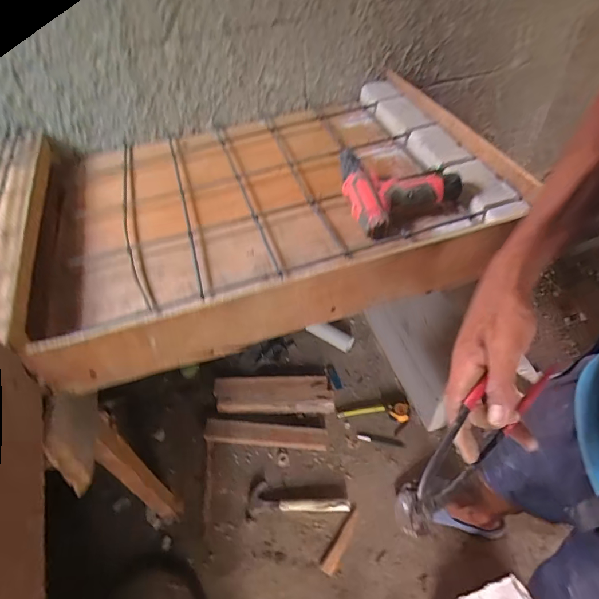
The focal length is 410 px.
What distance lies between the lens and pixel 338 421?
136.1 centimetres

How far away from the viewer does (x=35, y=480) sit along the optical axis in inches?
19.30

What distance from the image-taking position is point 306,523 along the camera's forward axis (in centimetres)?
116.8

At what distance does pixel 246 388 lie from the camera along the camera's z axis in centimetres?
142.7

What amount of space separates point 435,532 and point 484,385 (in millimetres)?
951

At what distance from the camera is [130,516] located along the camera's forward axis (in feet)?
4.09

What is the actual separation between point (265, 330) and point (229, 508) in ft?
2.66

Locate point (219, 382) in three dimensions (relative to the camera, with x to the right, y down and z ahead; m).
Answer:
(-0.277, 0.287, 1.434)

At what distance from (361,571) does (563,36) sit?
5.041 ft

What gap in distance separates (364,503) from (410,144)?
0.97m

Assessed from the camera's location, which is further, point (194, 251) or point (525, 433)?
point (194, 251)

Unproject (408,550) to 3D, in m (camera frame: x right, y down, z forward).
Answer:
(0.292, 0.672, 1.106)

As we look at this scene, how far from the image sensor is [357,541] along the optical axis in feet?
3.71

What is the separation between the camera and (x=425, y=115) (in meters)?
1.00

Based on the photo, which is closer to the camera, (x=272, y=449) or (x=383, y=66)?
(x=383, y=66)

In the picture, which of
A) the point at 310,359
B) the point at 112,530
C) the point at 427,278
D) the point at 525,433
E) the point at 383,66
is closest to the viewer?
the point at 525,433

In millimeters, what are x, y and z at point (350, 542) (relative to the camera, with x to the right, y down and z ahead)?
(140, 663, 1132)

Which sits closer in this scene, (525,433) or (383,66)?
(525,433)

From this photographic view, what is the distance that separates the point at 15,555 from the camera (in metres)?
0.44

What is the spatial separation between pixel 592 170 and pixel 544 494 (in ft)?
1.54

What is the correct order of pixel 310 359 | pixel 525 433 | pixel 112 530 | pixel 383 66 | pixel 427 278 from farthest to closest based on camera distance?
pixel 310 359 > pixel 112 530 > pixel 383 66 > pixel 427 278 > pixel 525 433

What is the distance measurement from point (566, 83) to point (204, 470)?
5.303 feet

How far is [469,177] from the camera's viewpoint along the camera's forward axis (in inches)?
30.31
